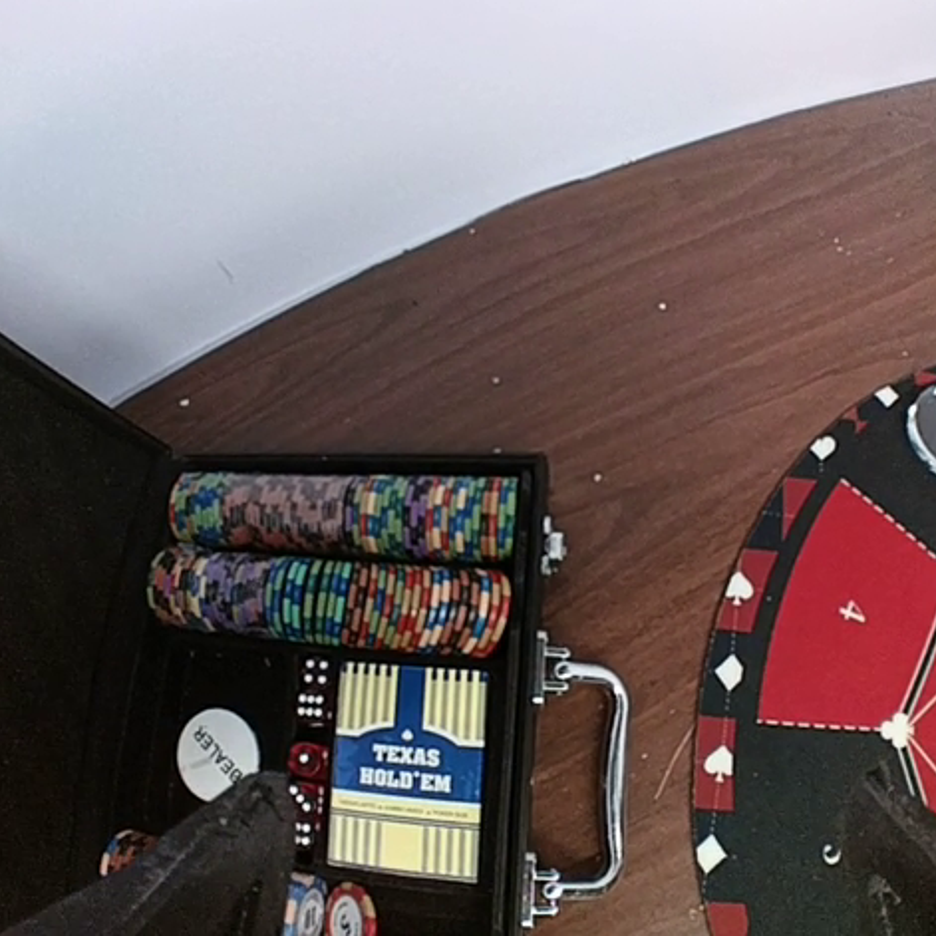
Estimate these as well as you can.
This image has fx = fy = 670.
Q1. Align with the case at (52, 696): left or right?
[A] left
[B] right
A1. A

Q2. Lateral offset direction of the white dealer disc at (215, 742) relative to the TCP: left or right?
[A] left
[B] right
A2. A

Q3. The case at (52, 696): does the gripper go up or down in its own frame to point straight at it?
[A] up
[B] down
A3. B

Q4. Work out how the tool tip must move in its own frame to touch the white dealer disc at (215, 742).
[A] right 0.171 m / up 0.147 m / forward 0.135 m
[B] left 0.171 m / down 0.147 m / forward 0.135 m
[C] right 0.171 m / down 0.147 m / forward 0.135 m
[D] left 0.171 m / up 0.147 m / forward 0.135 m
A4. B

